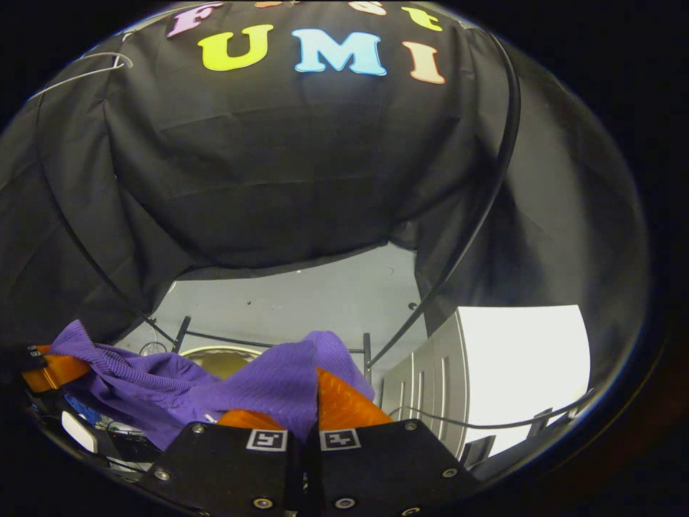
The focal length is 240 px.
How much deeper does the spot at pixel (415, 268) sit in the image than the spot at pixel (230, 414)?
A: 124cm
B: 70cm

A

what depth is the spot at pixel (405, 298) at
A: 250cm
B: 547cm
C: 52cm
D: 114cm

D

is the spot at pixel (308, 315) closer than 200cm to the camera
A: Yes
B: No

A

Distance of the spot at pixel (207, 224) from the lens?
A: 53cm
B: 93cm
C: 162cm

B

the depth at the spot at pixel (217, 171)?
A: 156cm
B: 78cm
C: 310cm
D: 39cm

B

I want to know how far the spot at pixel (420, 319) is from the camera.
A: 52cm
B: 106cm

B

